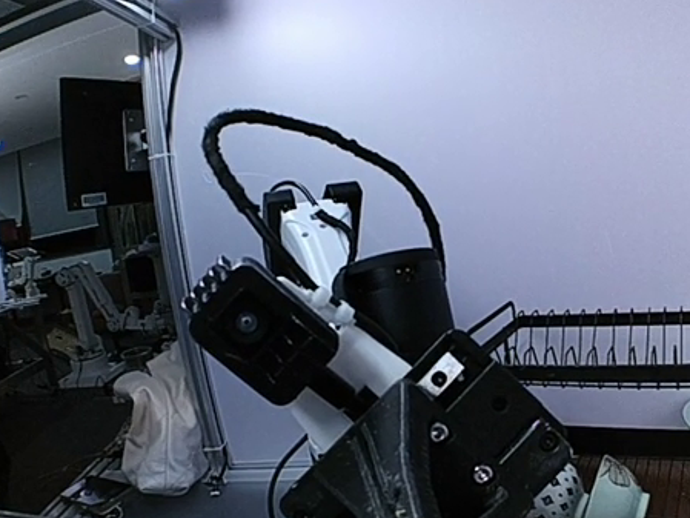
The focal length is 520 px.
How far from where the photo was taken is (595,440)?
26.40 inches

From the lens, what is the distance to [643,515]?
0.44 metres

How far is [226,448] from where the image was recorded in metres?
0.83

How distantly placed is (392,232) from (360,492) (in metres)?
0.63

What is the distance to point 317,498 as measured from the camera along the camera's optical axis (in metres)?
0.18

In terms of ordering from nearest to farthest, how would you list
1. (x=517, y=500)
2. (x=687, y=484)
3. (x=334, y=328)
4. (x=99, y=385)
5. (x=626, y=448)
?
(x=517, y=500) < (x=334, y=328) < (x=687, y=484) < (x=626, y=448) < (x=99, y=385)

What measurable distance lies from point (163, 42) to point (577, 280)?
2.416 feet

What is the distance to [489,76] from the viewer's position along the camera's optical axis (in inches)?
28.14

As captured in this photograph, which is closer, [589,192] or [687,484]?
[687,484]

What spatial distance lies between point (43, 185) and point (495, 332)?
5.30 metres

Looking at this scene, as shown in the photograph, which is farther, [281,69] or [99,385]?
[99,385]

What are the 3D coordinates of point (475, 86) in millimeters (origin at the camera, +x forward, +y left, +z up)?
(719, -187, 253)

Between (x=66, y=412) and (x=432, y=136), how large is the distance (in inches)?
129.49

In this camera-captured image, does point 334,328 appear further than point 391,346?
No

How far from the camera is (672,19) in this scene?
2.196 feet

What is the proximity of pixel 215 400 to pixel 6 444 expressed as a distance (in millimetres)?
2698

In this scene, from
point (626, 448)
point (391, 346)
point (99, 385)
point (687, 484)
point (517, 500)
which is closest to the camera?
point (517, 500)

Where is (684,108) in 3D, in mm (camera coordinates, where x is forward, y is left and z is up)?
(689, -536, 252)

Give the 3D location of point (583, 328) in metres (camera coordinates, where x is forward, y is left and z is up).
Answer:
(0.674, -0.333, -0.094)

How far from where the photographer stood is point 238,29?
735mm

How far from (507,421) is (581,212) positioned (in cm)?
64.1

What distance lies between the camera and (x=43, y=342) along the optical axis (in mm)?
3786

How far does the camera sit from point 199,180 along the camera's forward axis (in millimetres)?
772
